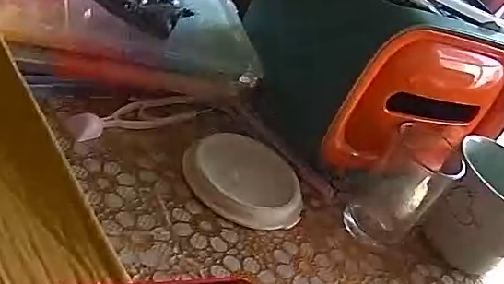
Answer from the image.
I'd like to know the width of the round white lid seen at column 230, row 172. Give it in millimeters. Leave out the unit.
83
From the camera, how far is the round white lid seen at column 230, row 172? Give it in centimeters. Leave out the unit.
44.7
